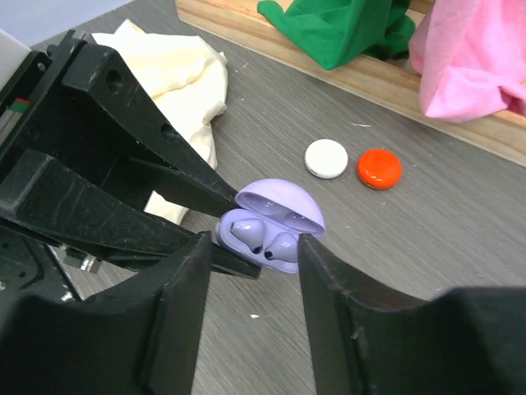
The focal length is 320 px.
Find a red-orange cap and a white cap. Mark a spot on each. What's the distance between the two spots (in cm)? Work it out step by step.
Red-orange cap: at (379, 169), depth ≈ 36.1 cm
White cap: at (325, 155), depth ≈ 36.8 cm
Offset across the image ≈ 6.1 cm
Depth offset = 36.8 − 36.1 = 0.7 cm
Straight-line distance = √(offset across the image² + depth offset²) = √(6.1² + 0.7²) = 6.1 cm
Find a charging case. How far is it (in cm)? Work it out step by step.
Pixel: (278, 202)
Opposite edges: (249, 259), (298, 187)
Size in pixels = √((298 − 249)² + (259 − 187)²) = 87 px
Real size ≈ 4.2 cm
Distance = focal length × real size / size in pixels = 320 × 4.2 / 87 = 15.4 cm
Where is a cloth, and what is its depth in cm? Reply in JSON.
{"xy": [468, 44], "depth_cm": 38.0}
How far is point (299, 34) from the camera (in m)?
0.40
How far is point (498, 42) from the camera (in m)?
0.38
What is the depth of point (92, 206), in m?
0.12
